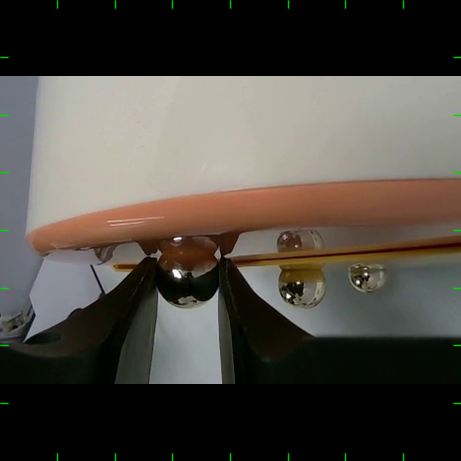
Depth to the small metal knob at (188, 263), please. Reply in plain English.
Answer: Approximately 12.6 cm.
